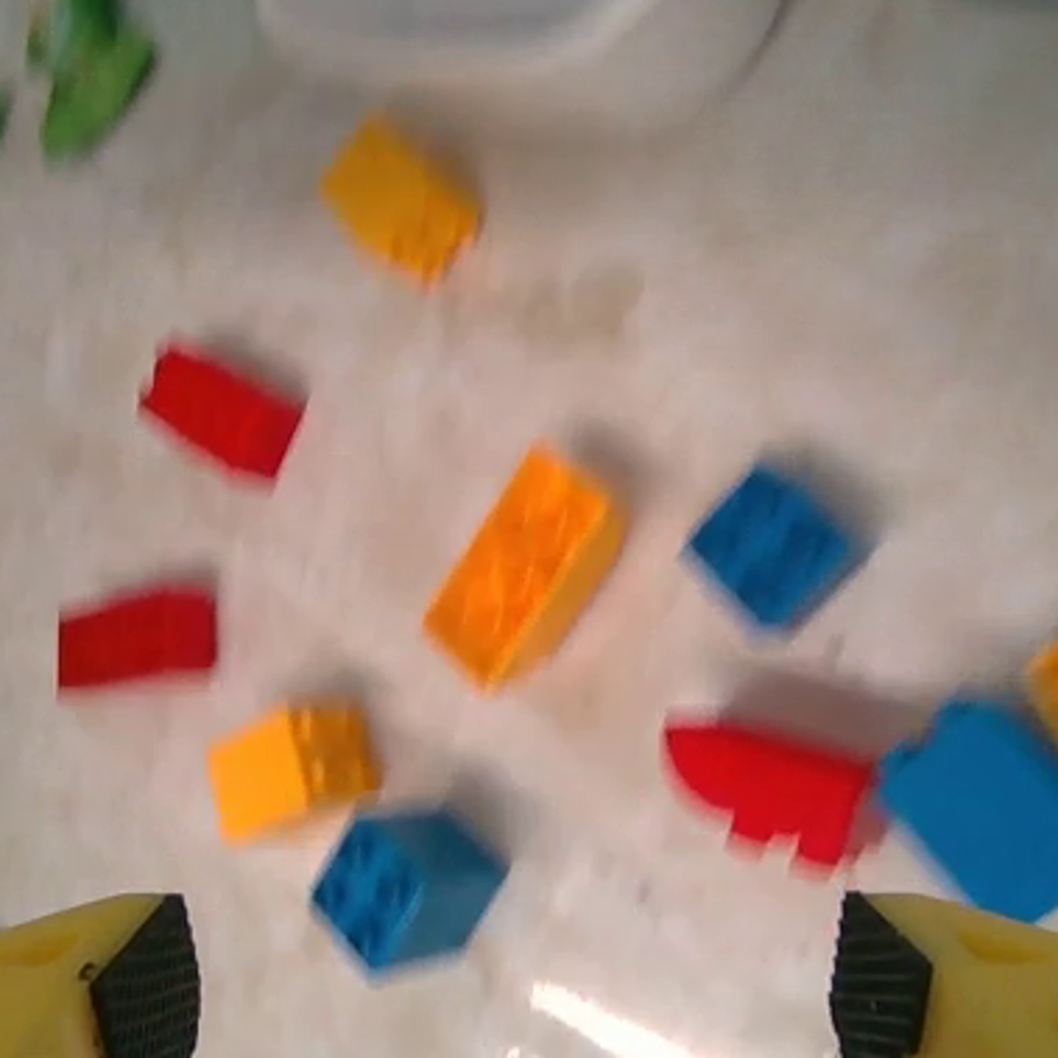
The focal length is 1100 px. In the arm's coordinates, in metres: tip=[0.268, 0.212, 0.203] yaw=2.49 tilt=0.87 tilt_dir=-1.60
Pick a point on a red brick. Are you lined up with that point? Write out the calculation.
Red brick: pixel (769, 783)
Spot straight below the gripper: (962, 849)
Offset right in the image ~ -0.040 m
Offset up in the image ~ 0.013 m
Image right, in the arm's axes = (cos(yaw), sin(yaw)) = (cos(2.49), sin(2.49)) = (-0.795, 0.606)
Image up, in the arm's axes = (-sin(yaw), cos(yaw)) = (-0.606, -0.795)
Move = offset right * image right + offset up * image up = -0.040 * (-0.795, 0.606) + 0.013 * (-0.606, -0.795) = (0.024, -0.035) m
Goal = tip + move = (0.268, 0.212) + (0.024, -0.035) = (0.292, 0.177) m
Distance to move = sqrt(0.024**2 + (-0.035)**2) = 0.042 m
Lined up (within 0.02 m)? 0.042 >= 0.02, so no
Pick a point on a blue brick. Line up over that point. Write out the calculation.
Blue brick: pixel (408, 883)
Spot straight below the gripper: (962, 849)
Offset right in the image ~ -0.137 m
Offset up in the image ~ -0.012 m
Image right, in the arm's axes = (cos(yaw), sin(yaw)) = (cos(2.49), sin(2.49)) = (-0.795, 0.606)
Image up, in the arm's axes = (-sin(yaw), cos(yaw)) = (-0.606, -0.795)
Move = offset right * image right + offset up * image up = -0.137 * (-0.795, 0.606) + (-0.012) * (-0.606, -0.795) = (0.116, -0.073) m
Goal = tip + move = (0.268, 0.212) + (0.116, -0.073) = (0.384, 0.139) m
Distance to move = sqrt(0.116**2 + (-0.073)**2) = 0.137 m
Lined up before moving (within 0.02 m)? 0.137 >= 0.02, so no
